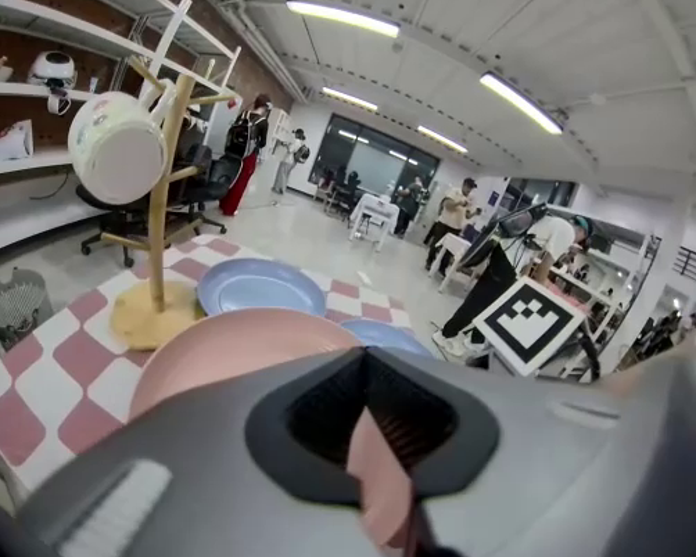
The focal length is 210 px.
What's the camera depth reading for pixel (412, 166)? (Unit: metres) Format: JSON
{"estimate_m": 4.29}

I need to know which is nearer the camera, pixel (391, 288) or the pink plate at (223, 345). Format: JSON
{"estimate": "pink plate at (223, 345)"}

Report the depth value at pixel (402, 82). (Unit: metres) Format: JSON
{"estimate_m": 2.57}

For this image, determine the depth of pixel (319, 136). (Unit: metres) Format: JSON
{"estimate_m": 4.35}

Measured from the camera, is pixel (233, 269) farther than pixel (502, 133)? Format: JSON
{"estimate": false}

